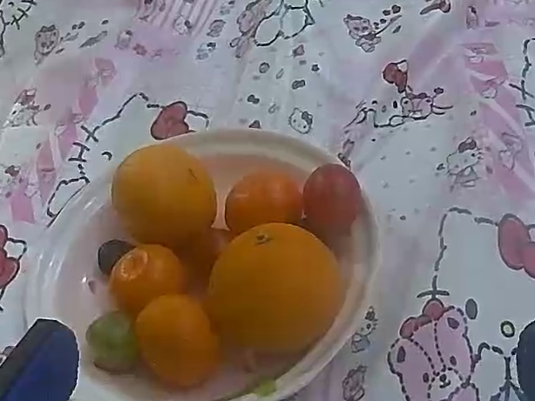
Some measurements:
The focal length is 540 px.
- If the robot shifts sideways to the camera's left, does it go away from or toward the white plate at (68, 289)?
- toward
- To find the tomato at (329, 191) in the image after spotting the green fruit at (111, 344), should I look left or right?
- right
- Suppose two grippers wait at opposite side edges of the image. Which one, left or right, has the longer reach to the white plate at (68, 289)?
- right
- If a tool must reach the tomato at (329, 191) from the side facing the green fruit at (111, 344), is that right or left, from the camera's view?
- left
